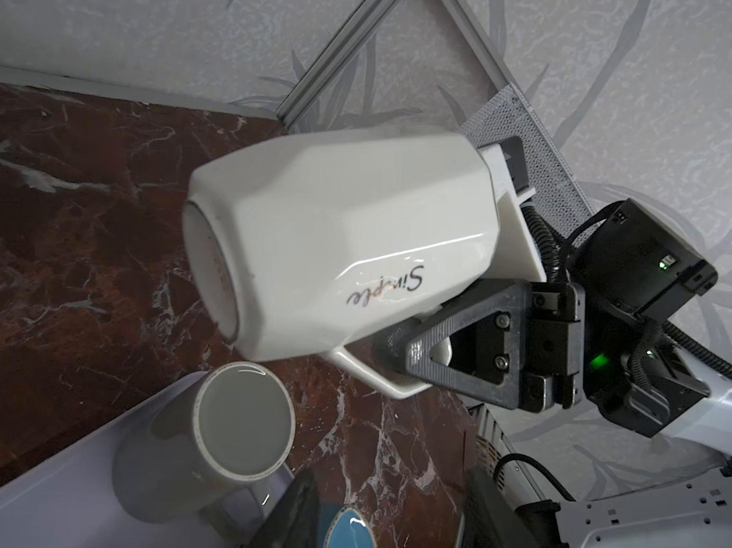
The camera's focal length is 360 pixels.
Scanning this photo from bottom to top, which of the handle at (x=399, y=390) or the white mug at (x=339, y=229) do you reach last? the white mug
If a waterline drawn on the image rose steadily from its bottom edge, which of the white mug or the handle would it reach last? the white mug
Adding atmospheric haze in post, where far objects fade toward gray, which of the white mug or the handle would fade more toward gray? the handle
